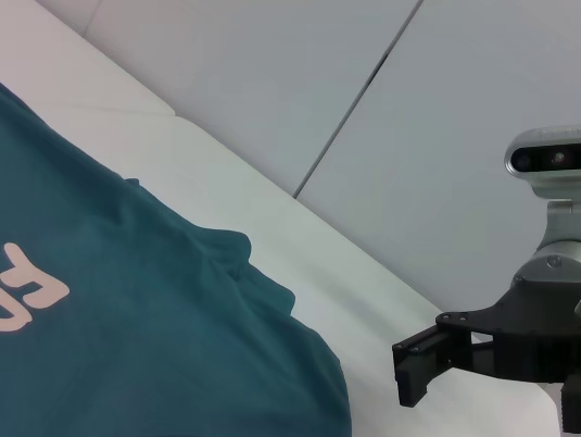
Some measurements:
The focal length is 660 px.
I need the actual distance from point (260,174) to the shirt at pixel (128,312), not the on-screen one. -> 18.9 inches.
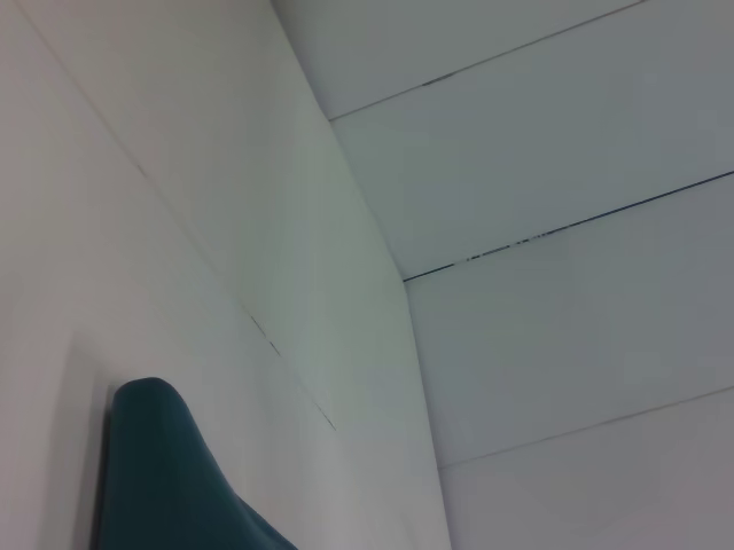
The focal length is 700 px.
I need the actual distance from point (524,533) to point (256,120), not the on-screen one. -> 26.6 inches.
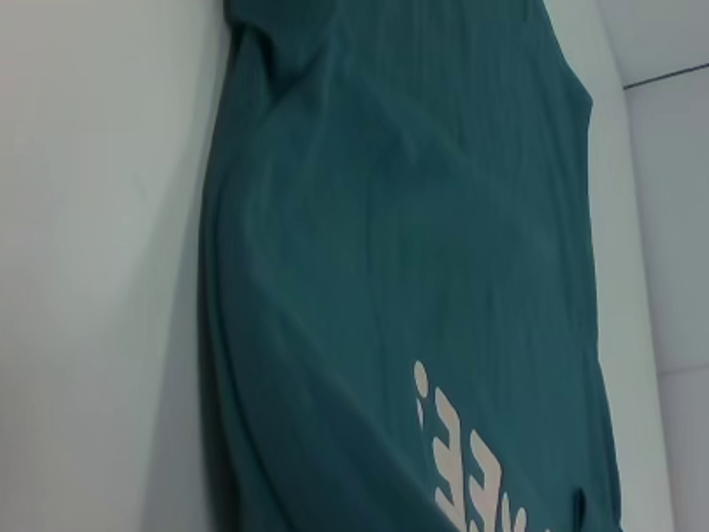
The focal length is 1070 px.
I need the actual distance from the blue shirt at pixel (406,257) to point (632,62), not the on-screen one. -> 37.9 inches.
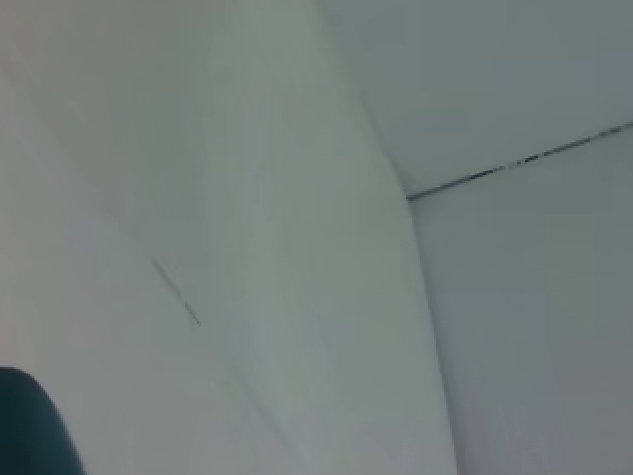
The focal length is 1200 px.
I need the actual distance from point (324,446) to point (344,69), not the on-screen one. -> 21.8 inches.
